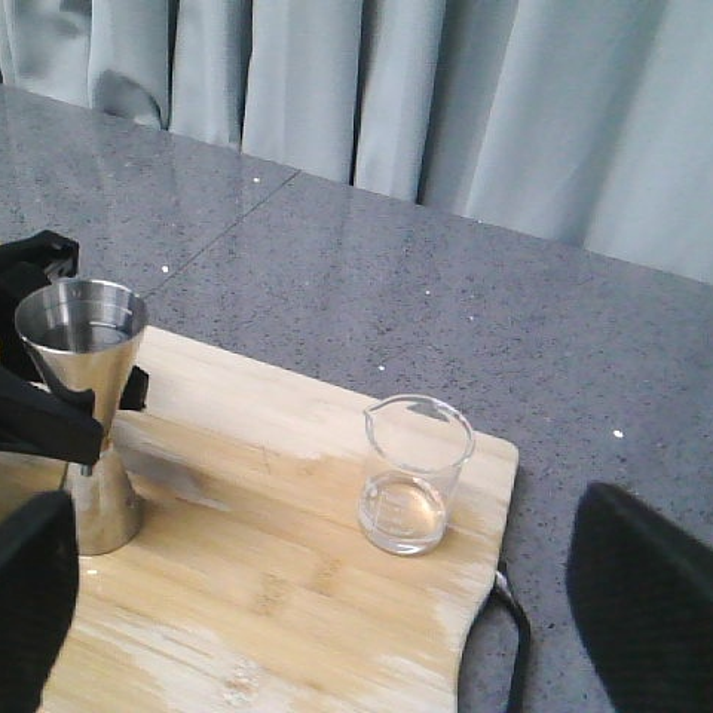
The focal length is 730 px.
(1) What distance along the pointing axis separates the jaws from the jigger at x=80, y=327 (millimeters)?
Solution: 167 millimeters.
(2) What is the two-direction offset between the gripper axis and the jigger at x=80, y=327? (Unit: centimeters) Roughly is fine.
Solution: Left: 10 centimeters, then down: 2 centimeters.
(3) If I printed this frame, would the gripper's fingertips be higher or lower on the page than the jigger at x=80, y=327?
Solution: Lower.
